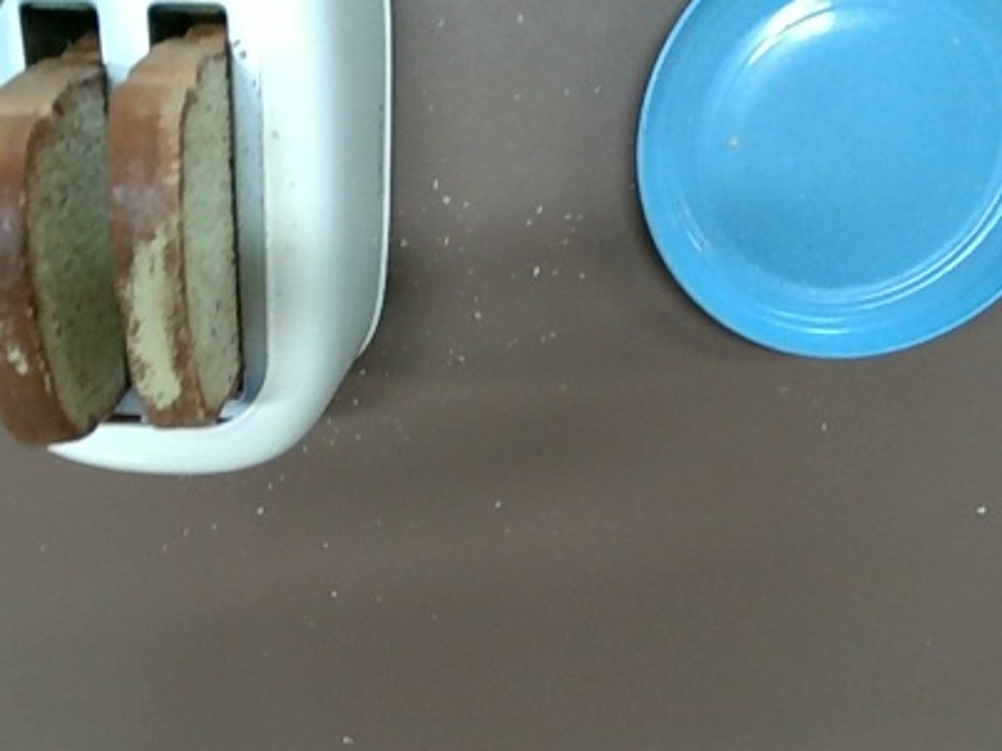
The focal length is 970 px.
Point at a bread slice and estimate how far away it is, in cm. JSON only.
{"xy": [172, 215], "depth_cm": 24.3}
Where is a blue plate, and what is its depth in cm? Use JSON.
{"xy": [868, 120], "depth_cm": 44.1}
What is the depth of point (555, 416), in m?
0.51
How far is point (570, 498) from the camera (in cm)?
52.1
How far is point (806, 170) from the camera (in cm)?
45.1
